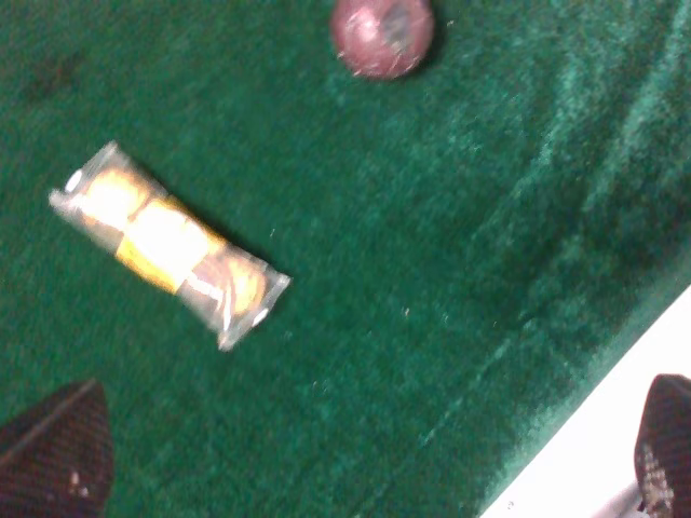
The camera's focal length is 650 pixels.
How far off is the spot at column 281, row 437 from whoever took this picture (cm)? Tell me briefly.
41.3 centimeters from the camera.

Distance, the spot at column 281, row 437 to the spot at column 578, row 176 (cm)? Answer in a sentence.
The distance is about 25.3 centimeters.

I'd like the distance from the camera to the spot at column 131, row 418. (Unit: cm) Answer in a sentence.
It's roughly 40.7 centimeters from the lens.

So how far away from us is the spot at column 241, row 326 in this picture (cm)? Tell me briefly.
Depth: 38.4 centimeters.

